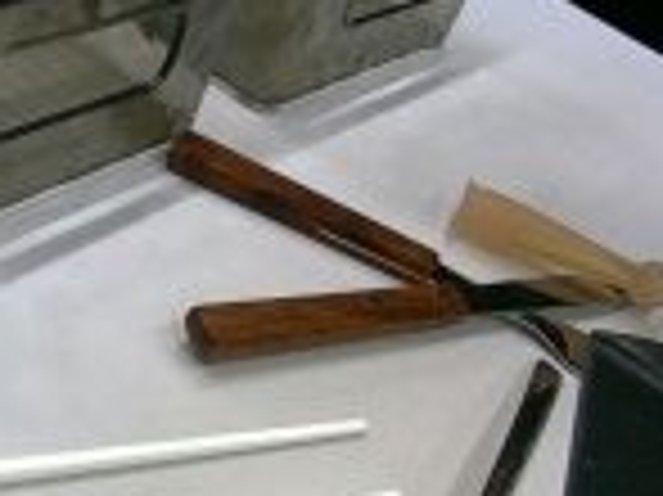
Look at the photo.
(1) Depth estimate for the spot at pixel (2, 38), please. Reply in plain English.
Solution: Approximately 240 millimeters.
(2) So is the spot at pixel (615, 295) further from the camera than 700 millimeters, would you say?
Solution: No
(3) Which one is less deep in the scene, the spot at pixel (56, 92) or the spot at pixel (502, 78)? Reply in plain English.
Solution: The spot at pixel (56, 92) sits closer.
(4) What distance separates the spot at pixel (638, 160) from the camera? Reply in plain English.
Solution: The camera is 482 millimeters from the spot at pixel (638, 160).
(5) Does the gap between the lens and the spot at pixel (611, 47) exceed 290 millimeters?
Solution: Yes
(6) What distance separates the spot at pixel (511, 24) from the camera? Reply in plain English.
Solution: Maybe 550 millimeters.
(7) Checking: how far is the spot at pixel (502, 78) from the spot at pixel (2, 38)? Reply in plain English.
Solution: Roughly 302 millimeters.
